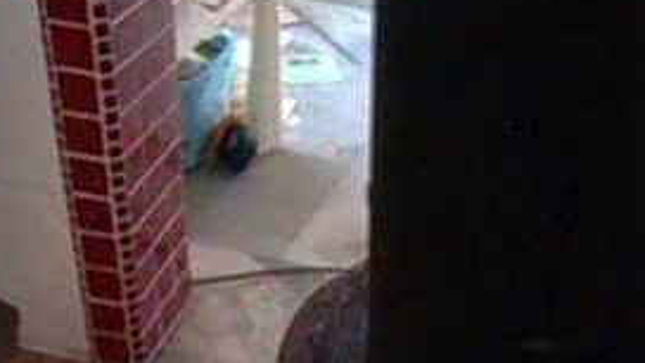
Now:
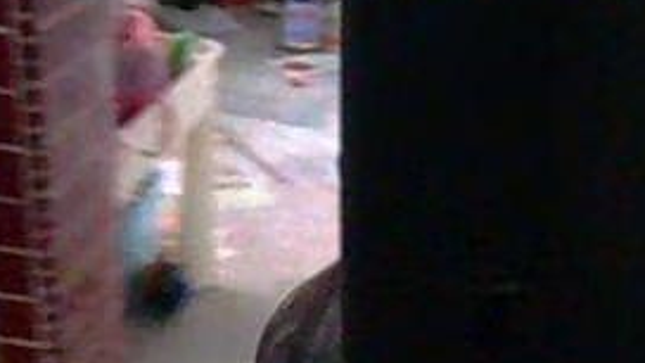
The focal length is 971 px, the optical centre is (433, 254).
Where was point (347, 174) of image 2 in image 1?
on the gripper
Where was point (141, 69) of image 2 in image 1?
out of view
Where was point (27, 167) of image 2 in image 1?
out of view
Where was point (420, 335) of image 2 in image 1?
on the gripper
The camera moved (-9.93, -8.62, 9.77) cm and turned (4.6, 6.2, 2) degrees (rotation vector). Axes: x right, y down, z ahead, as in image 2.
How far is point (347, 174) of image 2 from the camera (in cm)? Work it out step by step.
Same point in image 1: it moves with the camera, so can't triangulate
Depth: about 6.2 cm
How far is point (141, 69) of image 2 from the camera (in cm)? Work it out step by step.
Same point in image 1: out of view, so can't triangulate
Depth: about 112.5 cm
